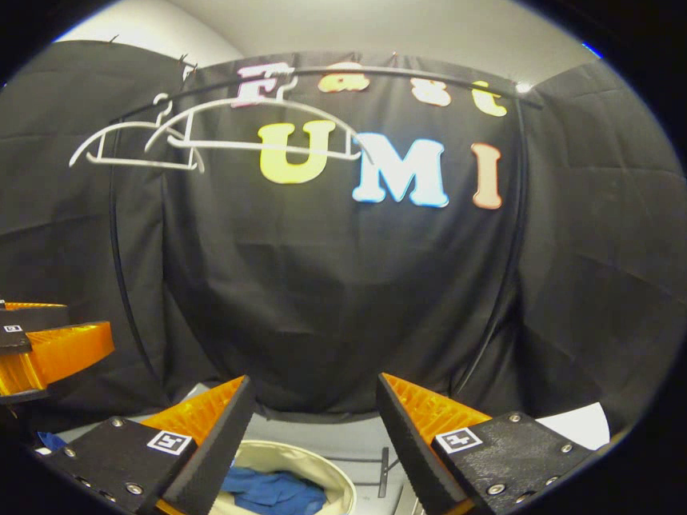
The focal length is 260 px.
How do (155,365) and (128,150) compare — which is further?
(155,365)

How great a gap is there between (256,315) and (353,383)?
53.1 cm

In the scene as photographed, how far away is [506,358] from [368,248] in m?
0.829

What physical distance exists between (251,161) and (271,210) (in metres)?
0.254

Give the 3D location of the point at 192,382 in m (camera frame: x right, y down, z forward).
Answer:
(-0.709, 0.685, 0.927)

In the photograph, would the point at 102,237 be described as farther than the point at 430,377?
No

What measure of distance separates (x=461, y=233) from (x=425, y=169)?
30.6 cm

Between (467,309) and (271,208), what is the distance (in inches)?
35.81

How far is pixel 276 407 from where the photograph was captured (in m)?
0.966

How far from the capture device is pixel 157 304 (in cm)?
87.9

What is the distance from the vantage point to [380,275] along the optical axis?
91.6 cm

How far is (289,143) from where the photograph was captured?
90.0 cm

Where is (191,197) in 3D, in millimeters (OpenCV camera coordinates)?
(-617, -287, 890)

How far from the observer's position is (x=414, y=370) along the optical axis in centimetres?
99.3

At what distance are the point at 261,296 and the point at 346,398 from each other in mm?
648

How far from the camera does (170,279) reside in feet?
3.055

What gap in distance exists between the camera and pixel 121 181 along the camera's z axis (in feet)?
2.205

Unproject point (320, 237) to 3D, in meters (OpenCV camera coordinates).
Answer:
(-0.082, -0.083, 0.909)

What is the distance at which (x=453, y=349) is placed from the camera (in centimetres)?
98.6

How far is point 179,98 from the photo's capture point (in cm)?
32.8

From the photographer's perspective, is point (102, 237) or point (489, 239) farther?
point (489, 239)
